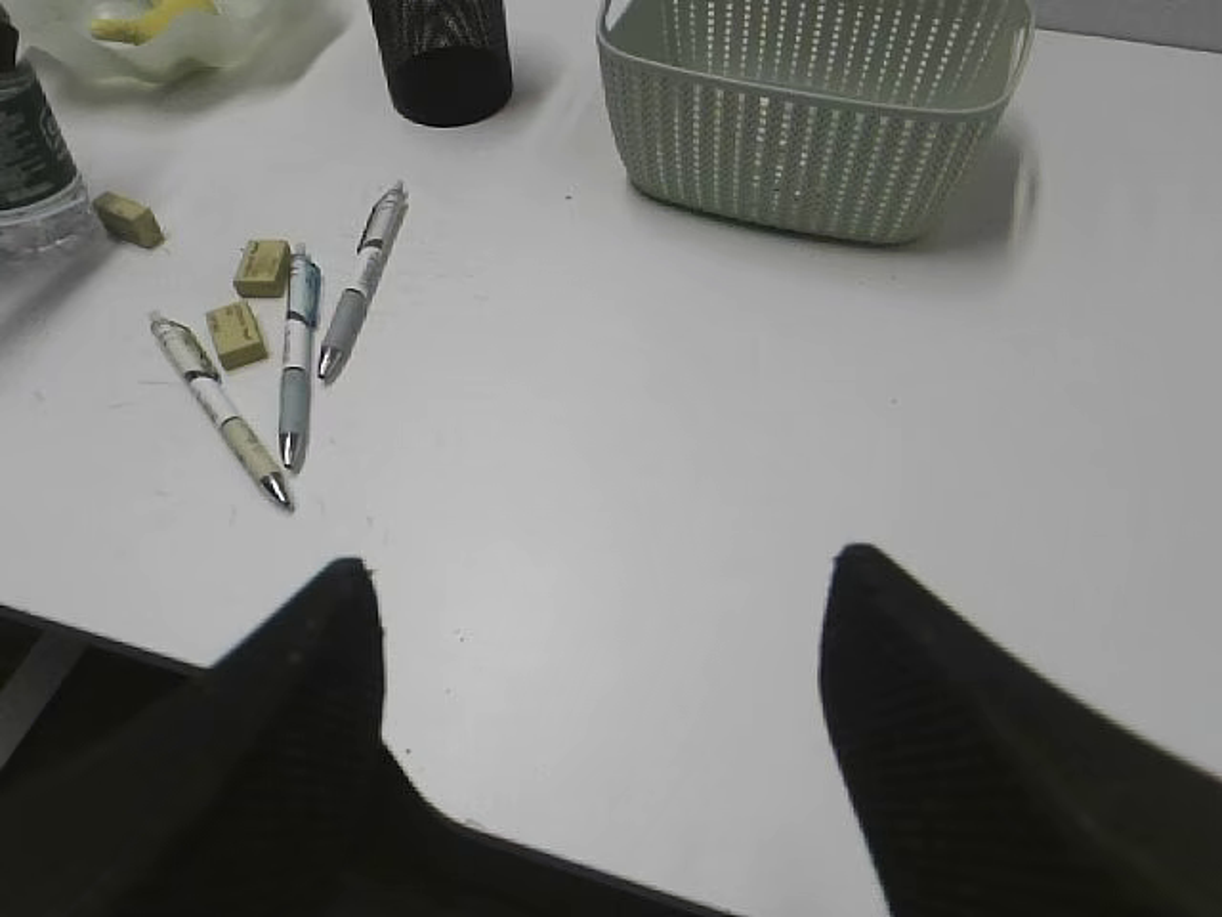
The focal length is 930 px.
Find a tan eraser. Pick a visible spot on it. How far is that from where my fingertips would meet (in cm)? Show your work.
Where the fingertips would meet: pixel (606, 619), depth ≈ 12.1 cm
Tan eraser: pixel (235, 333), depth ≈ 45.2 cm
Ahead = object depth - fingertip depth = 45.2 - 12.1 = 33.1 cm
Right of the fingertips ≈ -18.1 cm
Down from the fingertips ≈ -6.8 cm
Distance = √(ahead² + right² + down²) = √(33.1² + (-18.1)² + (-6.8)²) = 38.3 cm
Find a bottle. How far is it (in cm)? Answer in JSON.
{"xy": [44, 199], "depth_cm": 50.1}
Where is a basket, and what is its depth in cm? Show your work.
Pixel: (799, 115)
Opposite edges: (611, 122), (995, 122)
Span in the image = 995 - 611 = 384 px
True span ≈ 18.6 cm
Depth = focal length · true span / span in the image = 930 · 18.6 / 384 = 45.0 cm
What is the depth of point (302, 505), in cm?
40.4
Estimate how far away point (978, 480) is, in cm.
40.3
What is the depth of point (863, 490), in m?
0.401
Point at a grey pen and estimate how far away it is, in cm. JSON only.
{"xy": [388, 214], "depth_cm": 51.1}
